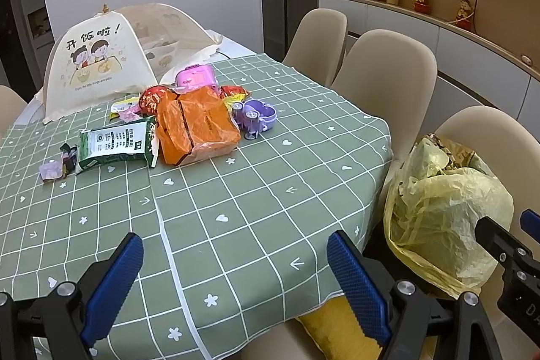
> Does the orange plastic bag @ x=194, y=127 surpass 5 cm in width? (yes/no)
Yes.
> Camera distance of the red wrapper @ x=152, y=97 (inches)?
18.7 in.
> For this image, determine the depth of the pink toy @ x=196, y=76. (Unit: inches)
18.8 in.
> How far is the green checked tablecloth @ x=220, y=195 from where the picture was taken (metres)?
0.346 m.
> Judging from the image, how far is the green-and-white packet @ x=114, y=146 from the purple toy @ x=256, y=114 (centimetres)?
23.8 cm.
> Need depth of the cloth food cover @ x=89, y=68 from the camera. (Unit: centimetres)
59.9 cm.
